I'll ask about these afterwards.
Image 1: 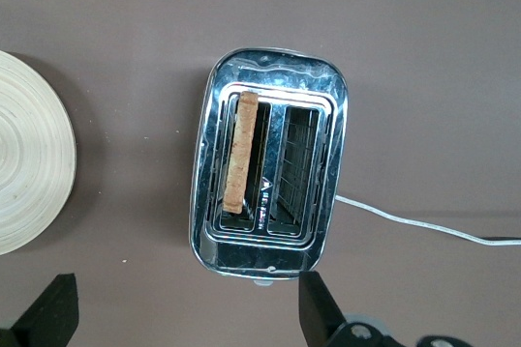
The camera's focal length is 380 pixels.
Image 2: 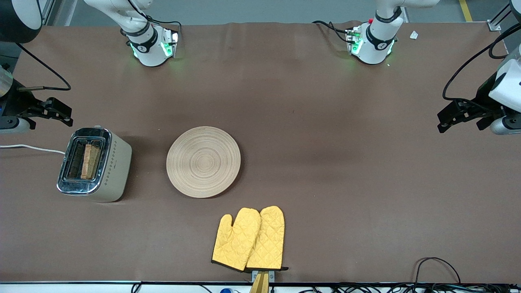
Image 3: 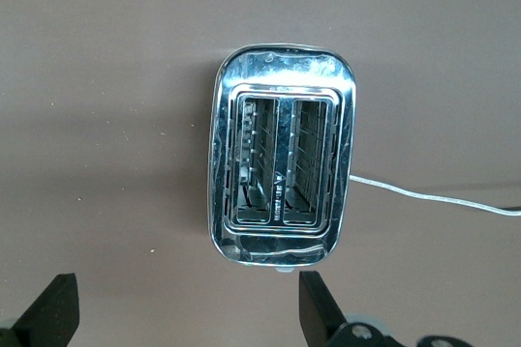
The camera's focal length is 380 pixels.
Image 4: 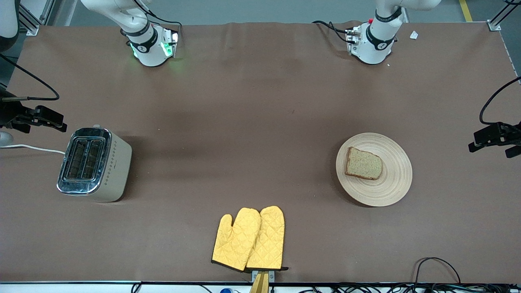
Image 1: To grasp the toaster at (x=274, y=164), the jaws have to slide right.
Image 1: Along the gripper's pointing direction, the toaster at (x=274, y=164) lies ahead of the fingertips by 23.5 cm.
